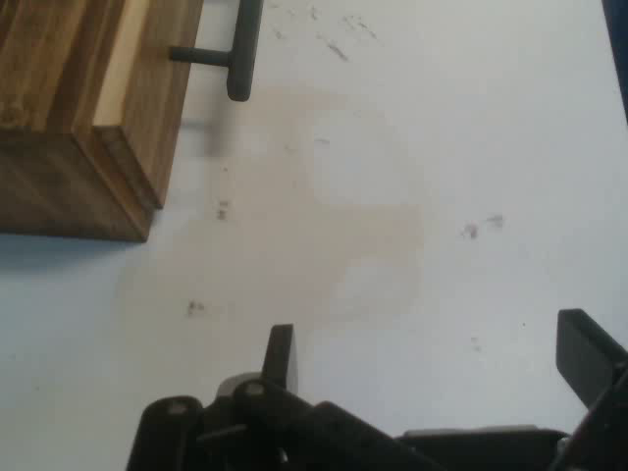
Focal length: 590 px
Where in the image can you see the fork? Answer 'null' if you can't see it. null
